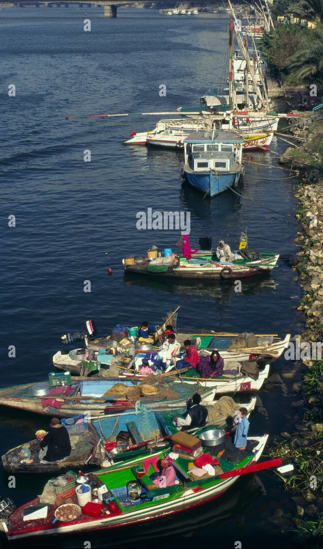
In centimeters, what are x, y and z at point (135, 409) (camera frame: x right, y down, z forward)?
(-79, 419, 1963)

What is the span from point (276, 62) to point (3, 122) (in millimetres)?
33245

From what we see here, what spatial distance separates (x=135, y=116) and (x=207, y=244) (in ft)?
144

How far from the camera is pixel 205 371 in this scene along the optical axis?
2121 cm

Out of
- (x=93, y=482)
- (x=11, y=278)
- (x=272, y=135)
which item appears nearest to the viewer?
(x=93, y=482)

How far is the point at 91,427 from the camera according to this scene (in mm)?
19026

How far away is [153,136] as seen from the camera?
58.2m

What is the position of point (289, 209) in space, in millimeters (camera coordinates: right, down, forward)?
(8382, -4291, 40759)

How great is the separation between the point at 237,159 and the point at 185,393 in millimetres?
29128

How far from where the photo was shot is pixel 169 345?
22.1 metres

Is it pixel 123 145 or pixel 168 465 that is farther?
pixel 123 145

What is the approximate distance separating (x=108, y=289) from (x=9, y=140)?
1374 inches

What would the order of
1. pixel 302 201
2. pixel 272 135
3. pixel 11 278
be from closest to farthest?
1. pixel 11 278
2. pixel 302 201
3. pixel 272 135

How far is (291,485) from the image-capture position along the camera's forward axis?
17108 mm

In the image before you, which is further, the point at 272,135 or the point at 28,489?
the point at 272,135

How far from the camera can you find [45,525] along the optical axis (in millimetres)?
15620

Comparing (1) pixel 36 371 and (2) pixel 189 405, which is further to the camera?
(1) pixel 36 371

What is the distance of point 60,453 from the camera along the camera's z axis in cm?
1767

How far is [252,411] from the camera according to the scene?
20650 millimetres

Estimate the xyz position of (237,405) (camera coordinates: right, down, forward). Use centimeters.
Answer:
(235, 404, 1955)

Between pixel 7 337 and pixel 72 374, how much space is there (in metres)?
4.55

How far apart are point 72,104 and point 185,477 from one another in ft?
220

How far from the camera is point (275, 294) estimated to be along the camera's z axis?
94.8 feet
